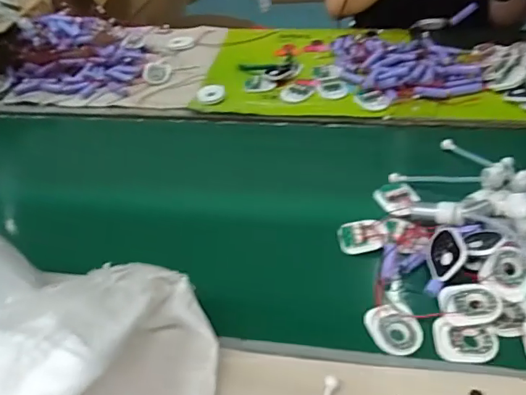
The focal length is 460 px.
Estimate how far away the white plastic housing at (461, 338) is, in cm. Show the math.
Endpoints: (432, 337), (499, 349)
True size ≈ 6.7 cm
Apparent size = sqrt((499 - 432)^2 + (349 - 337)^2) = 68 px
Distance from the camera = focal length * true size / apparent size = 460 * 6.7 / 68 = 45.3 cm
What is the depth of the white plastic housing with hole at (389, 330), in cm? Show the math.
Endpoints: (366, 330), (422, 330)
True size ≈ 5.8 cm
Apparent size = 422 - 366 = 56 px
Distance from the camera = focal length * true size / apparent size = 460 * 5.8 / 56 = 47.6 cm
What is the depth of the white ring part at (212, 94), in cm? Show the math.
Endpoints: (196, 94), (225, 94)
True size ≈ 5.2 cm
Apparent size = 225 - 196 = 29 px
Distance from the camera = focal length * true size / apparent size = 460 * 5.2 / 29 = 82.5 cm
